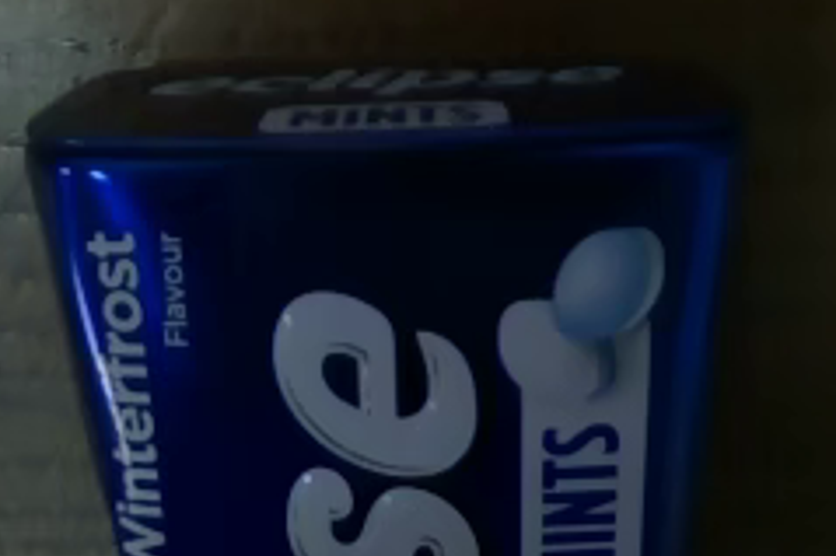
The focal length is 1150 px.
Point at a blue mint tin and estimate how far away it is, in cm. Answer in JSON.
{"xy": [397, 501], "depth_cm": 6.5}
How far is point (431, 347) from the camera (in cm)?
6.2
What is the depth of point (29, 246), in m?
0.087
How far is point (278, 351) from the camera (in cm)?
6.3
